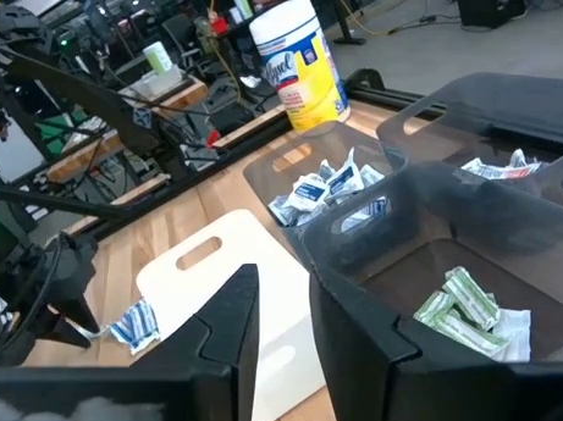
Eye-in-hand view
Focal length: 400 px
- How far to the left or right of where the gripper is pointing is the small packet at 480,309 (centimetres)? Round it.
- Right: 16 cm
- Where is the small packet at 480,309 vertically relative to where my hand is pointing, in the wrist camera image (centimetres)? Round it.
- Down: 11 cm
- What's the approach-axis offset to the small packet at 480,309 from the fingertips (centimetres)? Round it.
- 15 cm
